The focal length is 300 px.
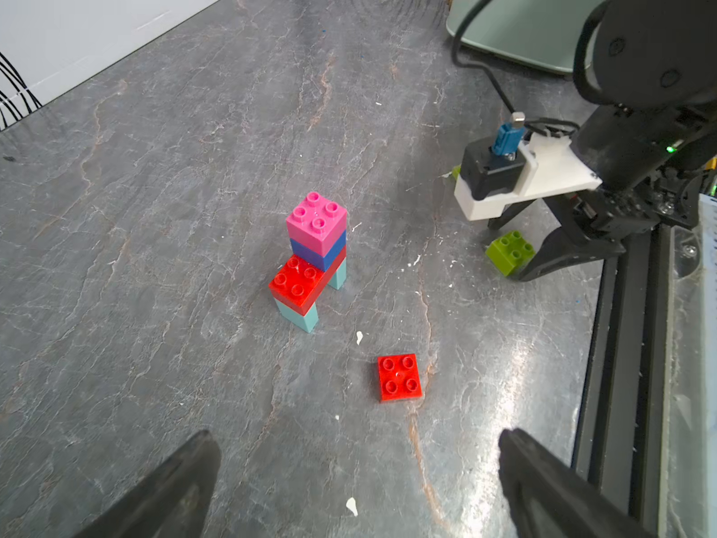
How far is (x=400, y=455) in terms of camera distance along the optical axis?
0.755 feet

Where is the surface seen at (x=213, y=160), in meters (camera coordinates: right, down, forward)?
(-0.177, -0.124, 0.368)

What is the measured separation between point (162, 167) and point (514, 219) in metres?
0.42

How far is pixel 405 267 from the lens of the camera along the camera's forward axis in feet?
1.01

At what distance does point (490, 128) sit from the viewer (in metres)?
0.41

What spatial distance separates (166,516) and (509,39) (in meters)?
0.60

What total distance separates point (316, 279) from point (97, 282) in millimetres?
225

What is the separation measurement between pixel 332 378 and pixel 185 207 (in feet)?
0.79

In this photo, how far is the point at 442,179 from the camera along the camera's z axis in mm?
367

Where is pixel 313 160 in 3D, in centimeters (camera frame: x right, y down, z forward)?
(-5.6, -12.6, 37.4)

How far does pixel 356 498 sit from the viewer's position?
217 mm

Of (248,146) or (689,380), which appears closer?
(689,380)

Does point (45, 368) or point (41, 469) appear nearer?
point (41, 469)

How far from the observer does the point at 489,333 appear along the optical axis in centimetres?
27.8

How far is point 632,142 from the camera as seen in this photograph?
0.20 m

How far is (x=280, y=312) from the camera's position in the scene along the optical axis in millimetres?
280

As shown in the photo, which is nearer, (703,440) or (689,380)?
(703,440)
